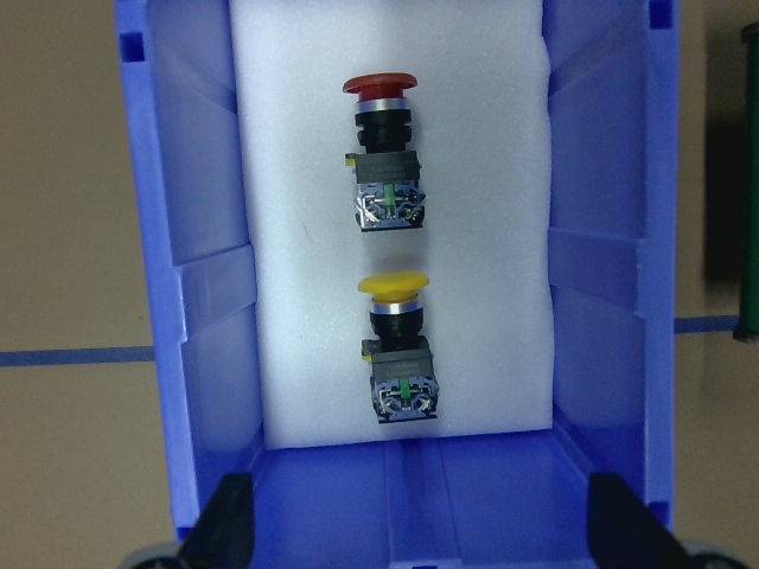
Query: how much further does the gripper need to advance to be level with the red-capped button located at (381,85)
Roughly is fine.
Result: approx. 13cm
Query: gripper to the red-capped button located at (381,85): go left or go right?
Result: left
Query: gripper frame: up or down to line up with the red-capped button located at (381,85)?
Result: up
